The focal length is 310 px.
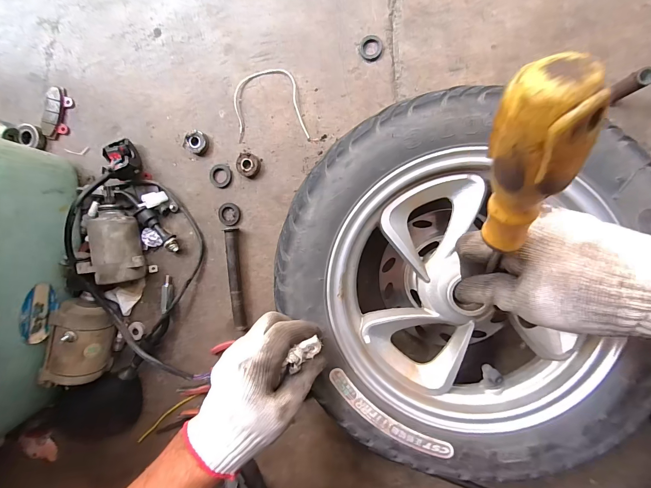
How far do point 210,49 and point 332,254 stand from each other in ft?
1.116

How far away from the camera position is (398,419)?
1.040 feet

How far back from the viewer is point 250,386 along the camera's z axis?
0.846 feet

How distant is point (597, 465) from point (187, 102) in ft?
2.399

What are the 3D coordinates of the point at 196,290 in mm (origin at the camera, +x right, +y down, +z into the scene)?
(-190, 68, 458)

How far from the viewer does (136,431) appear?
0.495 meters

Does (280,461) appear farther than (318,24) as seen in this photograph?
Yes

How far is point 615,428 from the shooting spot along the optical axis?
0.935 feet

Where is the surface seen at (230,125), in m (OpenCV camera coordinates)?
(-0.131, -0.164, 0.429)

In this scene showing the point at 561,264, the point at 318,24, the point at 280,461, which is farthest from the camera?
the point at 280,461

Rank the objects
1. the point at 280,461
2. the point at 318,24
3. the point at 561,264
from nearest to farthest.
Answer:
the point at 561,264 → the point at 318,24 → the point at 280,461

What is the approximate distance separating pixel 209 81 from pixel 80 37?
211 mm

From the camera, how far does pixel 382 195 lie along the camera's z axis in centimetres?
30.4

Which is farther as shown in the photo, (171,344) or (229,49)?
(171,344)

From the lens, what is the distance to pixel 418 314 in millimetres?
334

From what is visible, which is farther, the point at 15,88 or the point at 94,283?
the point at 15,88

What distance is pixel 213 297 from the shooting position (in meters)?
0.458

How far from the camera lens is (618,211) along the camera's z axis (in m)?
0.269

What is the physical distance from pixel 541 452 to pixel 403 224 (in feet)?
0.828

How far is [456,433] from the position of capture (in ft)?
1.021

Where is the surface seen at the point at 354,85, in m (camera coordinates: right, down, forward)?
(0.037, -0.203, 0.400)

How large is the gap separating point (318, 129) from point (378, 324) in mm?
260

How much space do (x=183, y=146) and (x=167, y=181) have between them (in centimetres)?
5.4
